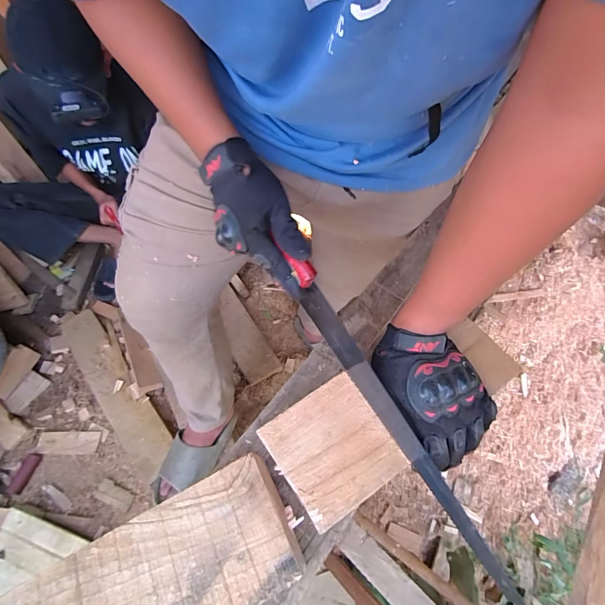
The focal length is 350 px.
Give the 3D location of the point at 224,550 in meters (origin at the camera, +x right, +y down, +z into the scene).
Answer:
(-0.074, 0.234, 0.333)

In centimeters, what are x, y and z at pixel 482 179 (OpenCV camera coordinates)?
(13.4, -9.2, 26.2)

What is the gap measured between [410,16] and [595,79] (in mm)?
109

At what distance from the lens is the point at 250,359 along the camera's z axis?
109.9 cm

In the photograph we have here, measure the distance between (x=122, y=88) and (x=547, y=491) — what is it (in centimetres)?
195.1

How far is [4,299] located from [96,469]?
2.243ft

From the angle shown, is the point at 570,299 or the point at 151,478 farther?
the point at 570,299

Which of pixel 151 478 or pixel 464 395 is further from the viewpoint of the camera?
pixel 151 478

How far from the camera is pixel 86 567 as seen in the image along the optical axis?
0.334 metres

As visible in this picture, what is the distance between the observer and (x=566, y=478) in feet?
4.387

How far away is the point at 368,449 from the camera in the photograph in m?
0.372

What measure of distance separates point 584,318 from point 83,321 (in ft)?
6.479

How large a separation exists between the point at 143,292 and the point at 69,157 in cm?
83.6

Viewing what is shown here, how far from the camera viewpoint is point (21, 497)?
998mm

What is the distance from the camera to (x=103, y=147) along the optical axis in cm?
106.2

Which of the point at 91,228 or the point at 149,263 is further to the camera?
the point at 91,228

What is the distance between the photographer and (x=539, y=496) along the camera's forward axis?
1.292 m

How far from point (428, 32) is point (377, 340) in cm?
35.2

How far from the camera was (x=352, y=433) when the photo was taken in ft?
1.245

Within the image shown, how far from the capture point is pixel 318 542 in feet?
1.253

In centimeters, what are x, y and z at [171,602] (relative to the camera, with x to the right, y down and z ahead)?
(-11.9, 27.0, 31.5)

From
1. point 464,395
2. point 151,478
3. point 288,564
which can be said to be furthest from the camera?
point 151,478

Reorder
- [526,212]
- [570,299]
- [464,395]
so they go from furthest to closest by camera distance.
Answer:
1. [570,299]
2. [464,395]
3. [526,212]
